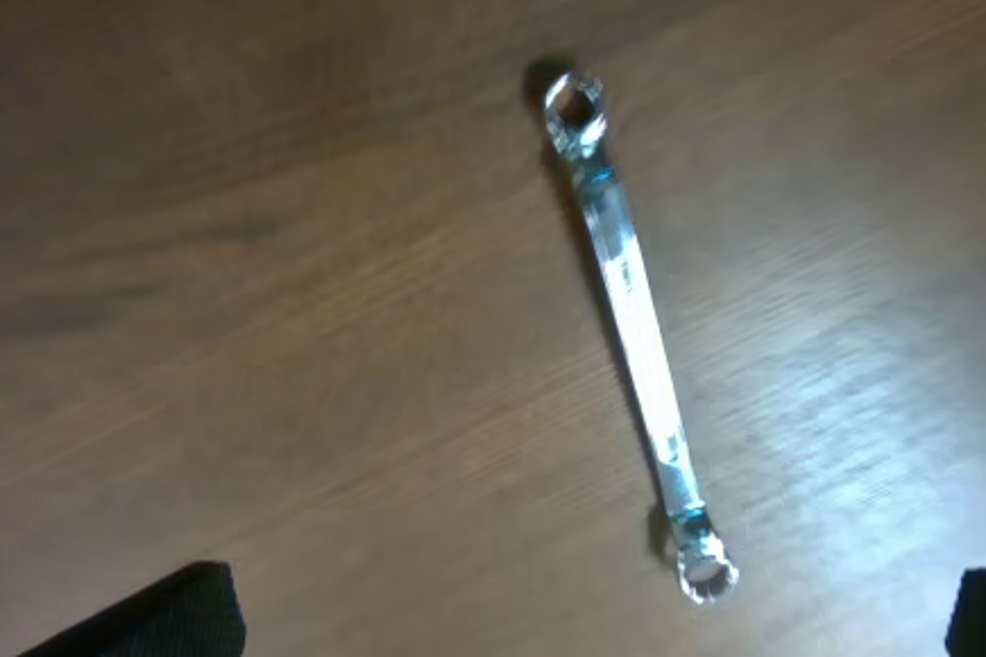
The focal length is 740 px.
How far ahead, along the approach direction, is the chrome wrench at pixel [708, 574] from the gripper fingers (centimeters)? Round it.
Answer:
12 cm in the pointing direction.
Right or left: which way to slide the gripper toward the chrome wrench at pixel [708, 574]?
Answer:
Pretty sure it's right.
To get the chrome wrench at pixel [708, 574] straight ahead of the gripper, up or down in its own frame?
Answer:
Move down.
